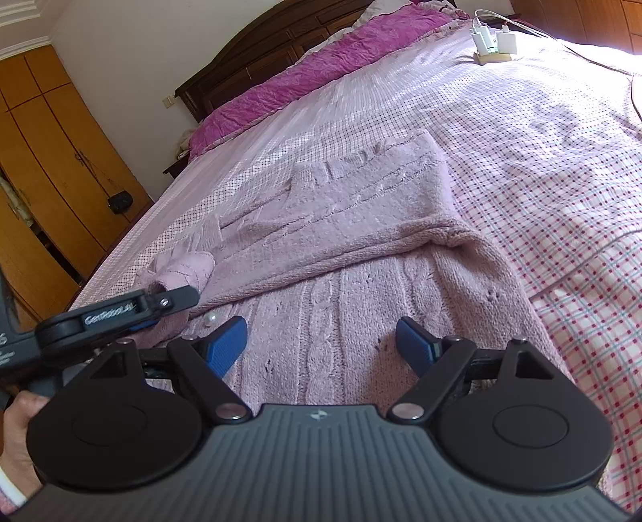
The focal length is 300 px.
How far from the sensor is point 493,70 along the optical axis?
16.24 inches

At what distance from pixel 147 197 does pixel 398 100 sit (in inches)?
105.29

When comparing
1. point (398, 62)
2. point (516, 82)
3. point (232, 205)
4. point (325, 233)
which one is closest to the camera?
point (325, 233)

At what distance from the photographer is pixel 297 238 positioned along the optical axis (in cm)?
27.6

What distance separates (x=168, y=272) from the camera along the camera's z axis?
265mm

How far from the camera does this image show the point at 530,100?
0.269m

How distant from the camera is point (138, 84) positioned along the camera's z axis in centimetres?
186.5

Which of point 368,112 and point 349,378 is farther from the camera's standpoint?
point 368,112

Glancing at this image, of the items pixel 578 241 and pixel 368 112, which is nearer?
pixel 578 241

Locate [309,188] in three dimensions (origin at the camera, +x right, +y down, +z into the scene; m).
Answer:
(-0.014, -0.076, 0.361)

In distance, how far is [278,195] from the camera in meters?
0.400

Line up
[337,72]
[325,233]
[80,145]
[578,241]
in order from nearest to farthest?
1. [578,241]
2. [325,233]
3. [337,72]
4. [80,145]

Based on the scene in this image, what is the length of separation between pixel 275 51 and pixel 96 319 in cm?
211.0

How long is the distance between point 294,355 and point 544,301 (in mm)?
147

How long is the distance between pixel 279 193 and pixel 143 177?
2653 millimetres

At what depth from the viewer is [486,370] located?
0.079 metres

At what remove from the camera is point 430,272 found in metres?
0.179

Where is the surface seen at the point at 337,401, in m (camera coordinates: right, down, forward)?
(0.009, 0.079, 0.144)

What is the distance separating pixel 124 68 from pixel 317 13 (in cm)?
162.9

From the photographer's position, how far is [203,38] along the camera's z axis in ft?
5.527

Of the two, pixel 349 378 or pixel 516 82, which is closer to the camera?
pixel 349 378

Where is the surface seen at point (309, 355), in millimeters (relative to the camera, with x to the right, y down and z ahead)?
(-7, 63, 173)

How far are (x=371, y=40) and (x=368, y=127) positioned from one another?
4.096 ft
